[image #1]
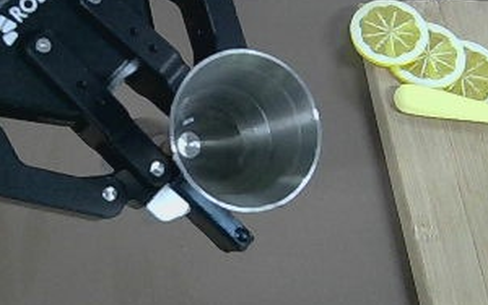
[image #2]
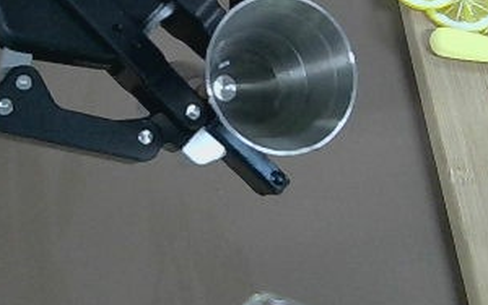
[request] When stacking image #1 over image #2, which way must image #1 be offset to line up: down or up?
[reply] Up.
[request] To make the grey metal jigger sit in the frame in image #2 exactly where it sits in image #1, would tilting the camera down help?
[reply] No.
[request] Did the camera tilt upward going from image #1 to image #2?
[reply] No.
